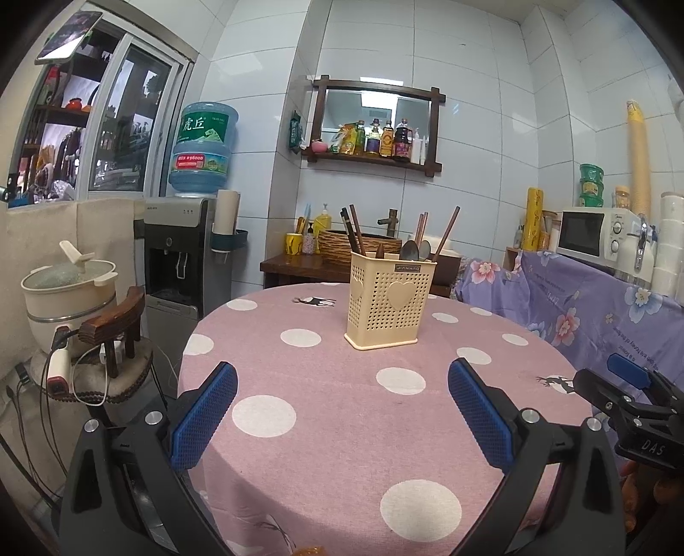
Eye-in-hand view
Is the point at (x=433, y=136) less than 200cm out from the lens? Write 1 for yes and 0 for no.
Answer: 1
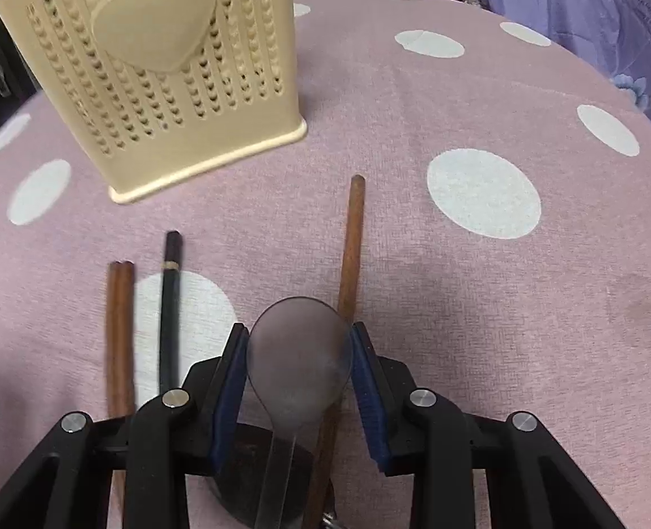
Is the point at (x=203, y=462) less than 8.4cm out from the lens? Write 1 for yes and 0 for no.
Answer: 1
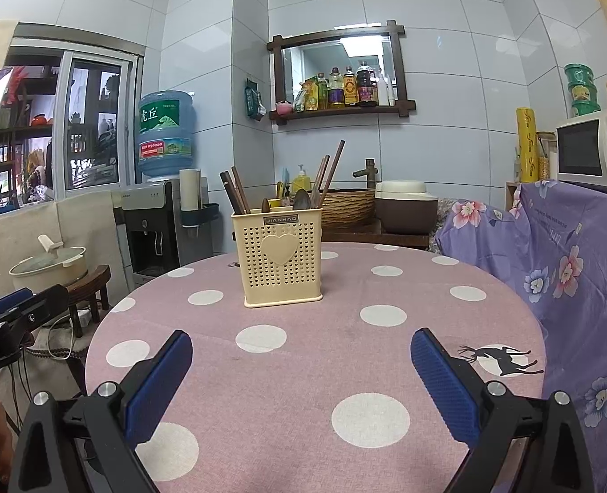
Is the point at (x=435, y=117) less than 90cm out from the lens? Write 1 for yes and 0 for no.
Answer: 0
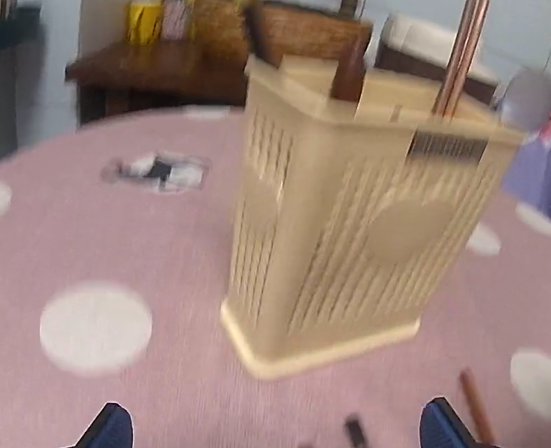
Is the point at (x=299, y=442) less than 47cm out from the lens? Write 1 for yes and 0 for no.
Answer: 1
